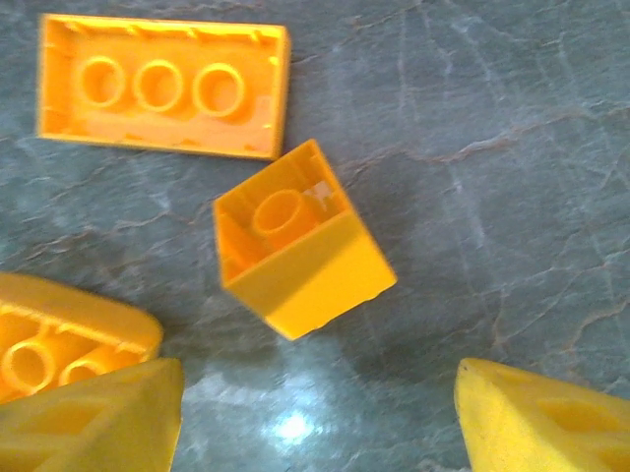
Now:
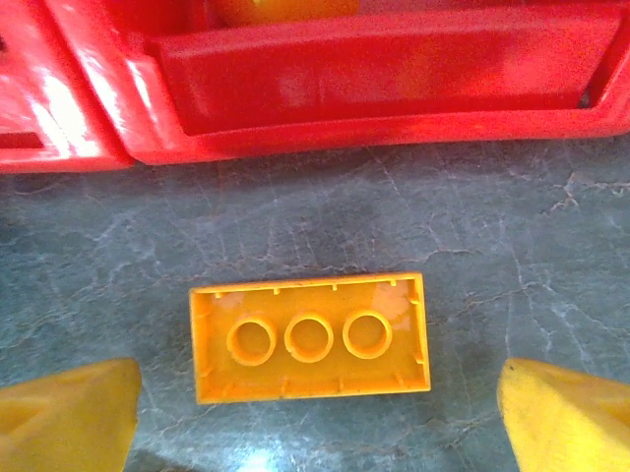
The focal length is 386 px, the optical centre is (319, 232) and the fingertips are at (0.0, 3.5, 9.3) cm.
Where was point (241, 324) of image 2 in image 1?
[93, 62]
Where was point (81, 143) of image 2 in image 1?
out of view
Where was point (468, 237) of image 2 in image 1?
out of view
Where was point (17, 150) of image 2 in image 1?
out of view
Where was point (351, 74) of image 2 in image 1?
out of view
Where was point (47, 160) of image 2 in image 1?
out of view
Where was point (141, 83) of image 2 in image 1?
out of view
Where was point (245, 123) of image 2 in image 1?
out of view
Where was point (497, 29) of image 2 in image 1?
out of view
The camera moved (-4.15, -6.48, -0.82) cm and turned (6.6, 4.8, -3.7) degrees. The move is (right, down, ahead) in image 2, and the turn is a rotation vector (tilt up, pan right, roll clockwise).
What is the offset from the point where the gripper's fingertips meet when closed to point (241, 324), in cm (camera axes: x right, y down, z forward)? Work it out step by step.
In image 1: (93, 62)
Lens distortion: small
With the camera's turn undone = (93, 62) rotated by (-6.6, -4.8, 3.7) degrees = (69, 90)
Parallax in y = 90 - 324 = -234 px
Pixels from centre = 90 - 232 = -142 px
Depth = (focal length · move down - pixels from centre · move ahead) / parallax = (386 · (-6.48) - (-142) · (-0.82)) / (-234) = (-2501.28 - 116.44) / (-234) = -2617.72 / (-234) = 11.2 cm
Right of the camera = (x - centre x) · depth / focal length = (241 - 319) · 11.2 / 386 = -2.3 cm
Down from the camera = (y - centre y) · depth / focal length = (324 - 232) · 11.2 / 386 = 2.7 cm
Offset = (right, down, depth) - fingertips = (-2.3, 2.7, 11.2) - (0.0, 3.5, 9.3) = (-2.3, -0.8, 1.9) cm
Between the fingers? no
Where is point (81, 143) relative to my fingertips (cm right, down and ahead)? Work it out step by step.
In image 1: out of view, so can't triangulate
Estimated depth ≈ 8.5 cm
Right of the camera = (x - centre x) · depth / focal length = (81 - 319) · 8.5 / 386 = -5.2 cm
Down from the camera = (y - centre y) · depth / focal length = (143 - 232) · 8.5 / 386 = -2.0 cm
Offset = (right, down, depth) - fingertips = (-5.2, -2.0, 8.5) - (0.0, 3.5, 9.3) = (-5.2, -5.5, -0.8) cm
Between the fingers? no
